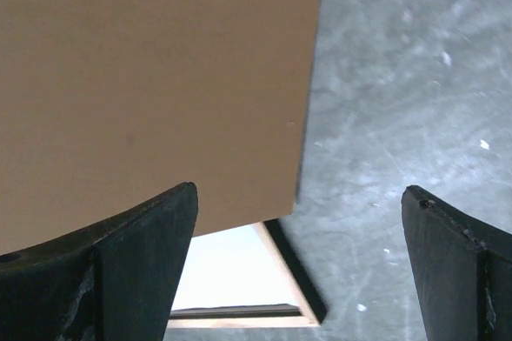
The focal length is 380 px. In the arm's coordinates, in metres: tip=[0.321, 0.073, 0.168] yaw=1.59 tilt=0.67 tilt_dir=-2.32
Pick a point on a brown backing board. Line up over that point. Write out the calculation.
Brown backing board: at (129, 43)
Where the gripper would land: (413, 90)
Offset right in the picture: about -0.148 m
Offset up in the picture: about 0.040 m
Picture right, in the arm's axes = (cos(yaw), sin(yaw)) = (cos(1.59), sin(1.59)) = (-0.019, 1.000)
Picture up, in the arm's axes = (-sin(yaw), cos(yaw)) = (-1.000, -0.019)
Move = offset right * picture right + offset up * picture up = -0.148 * (-0.019, 1.000) + 0.040 * (-1.000, -0.019) = (-0.037, -0.149) m
Goal = tip + move = (0.321, 0.073) + (-0.037, -0.149) = (0.284, -0.076) m
Length of the move = sqrt((-0.037)^2 + (-0.149)^2) = 0.154 m
Already lined up (within 0.02 m)? 0.154 >= 0.02, so no
